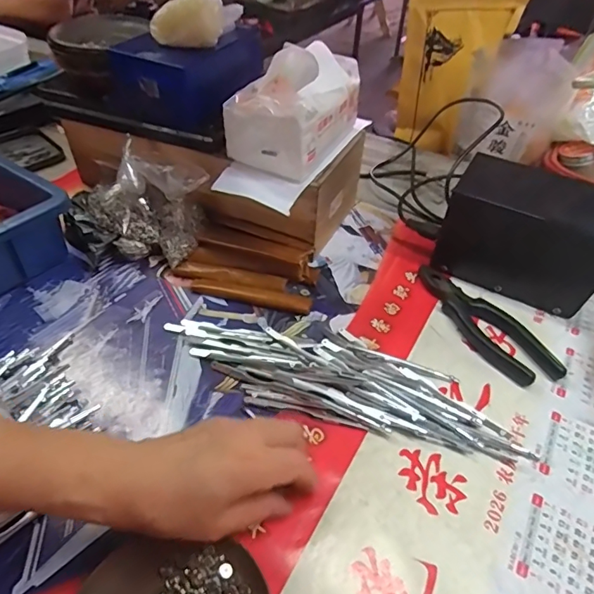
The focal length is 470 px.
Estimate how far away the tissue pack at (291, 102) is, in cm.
46.9
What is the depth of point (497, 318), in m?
0.46
